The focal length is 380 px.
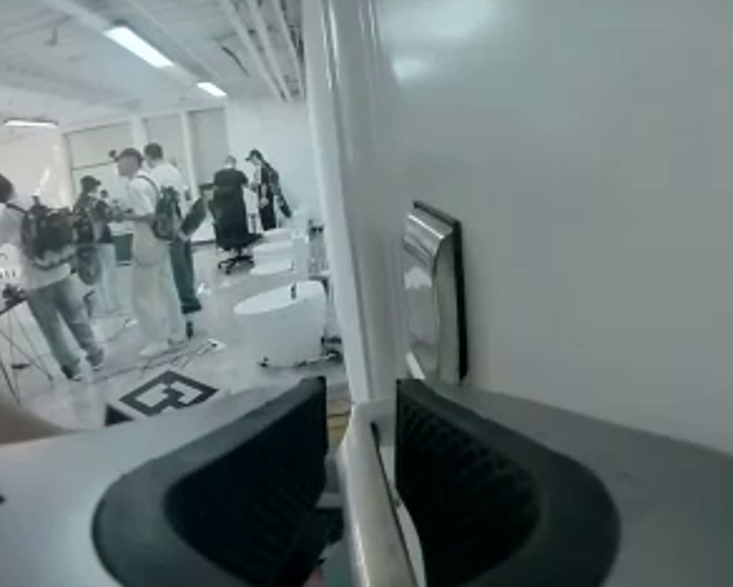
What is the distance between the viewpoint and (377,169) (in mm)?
299

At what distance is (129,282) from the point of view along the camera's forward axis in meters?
2.873

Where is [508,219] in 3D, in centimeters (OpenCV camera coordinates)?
(4.7, -2.3, 12.0)

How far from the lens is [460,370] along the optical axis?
19.3 centimetres

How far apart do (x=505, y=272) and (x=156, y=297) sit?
3367 mm

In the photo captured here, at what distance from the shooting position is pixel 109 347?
3114mm

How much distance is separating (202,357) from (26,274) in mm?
1475

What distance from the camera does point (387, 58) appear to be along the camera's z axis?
22.3 centimetres

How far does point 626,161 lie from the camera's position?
2.51 inches

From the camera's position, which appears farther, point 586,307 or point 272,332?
point 272,332

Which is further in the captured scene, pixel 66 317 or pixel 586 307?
pixel 66 317

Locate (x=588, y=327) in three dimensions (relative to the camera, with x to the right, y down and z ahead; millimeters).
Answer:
(55, 11, 90)

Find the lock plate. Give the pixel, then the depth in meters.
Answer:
(430,292), 0.198 meters

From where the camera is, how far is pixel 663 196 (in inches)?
2.25

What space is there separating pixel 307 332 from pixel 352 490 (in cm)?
260.4

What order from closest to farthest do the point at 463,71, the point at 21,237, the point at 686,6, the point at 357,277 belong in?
the point at 686,6, the point at 463,71, the point at 357,277, the point at 21,237

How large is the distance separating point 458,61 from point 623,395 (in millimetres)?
123

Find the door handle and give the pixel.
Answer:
[372,538]

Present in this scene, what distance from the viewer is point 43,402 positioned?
2337mm
